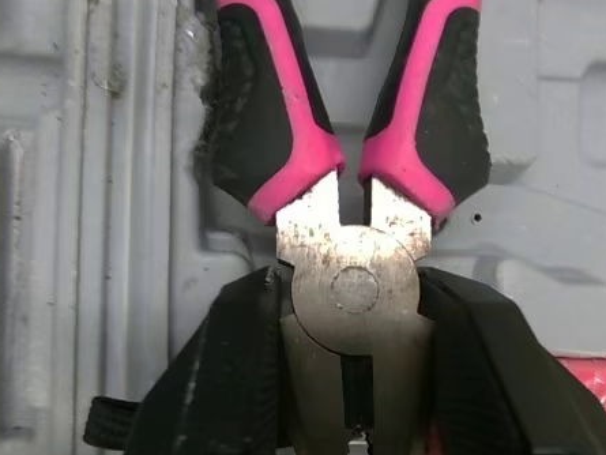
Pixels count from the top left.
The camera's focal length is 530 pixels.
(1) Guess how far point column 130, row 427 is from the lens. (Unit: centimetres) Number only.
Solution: 8.2
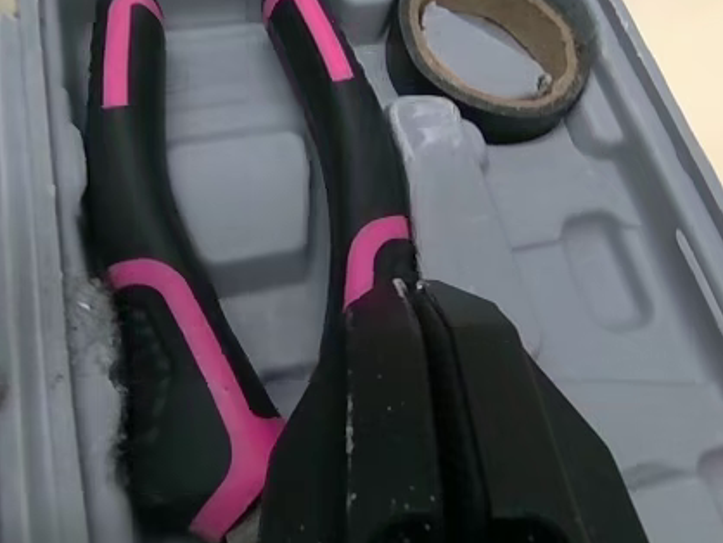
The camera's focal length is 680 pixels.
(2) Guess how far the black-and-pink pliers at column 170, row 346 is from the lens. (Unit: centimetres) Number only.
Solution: 9.8
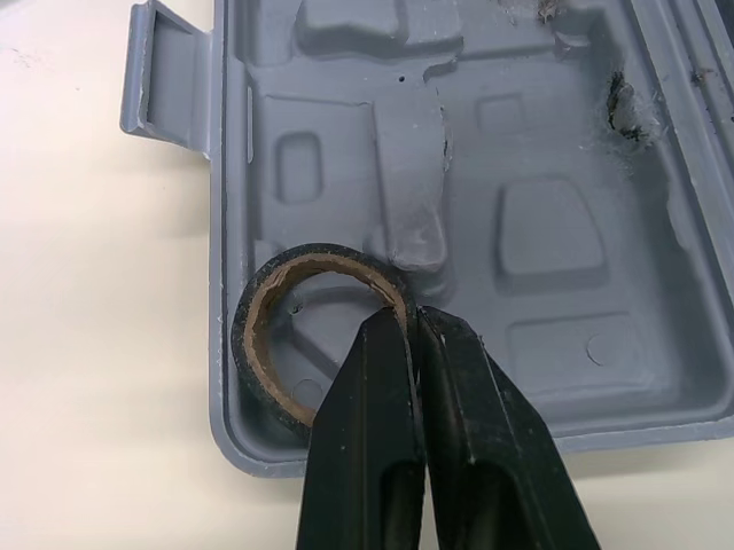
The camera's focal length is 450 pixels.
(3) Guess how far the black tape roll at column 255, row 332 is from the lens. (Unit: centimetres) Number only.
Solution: 10.0
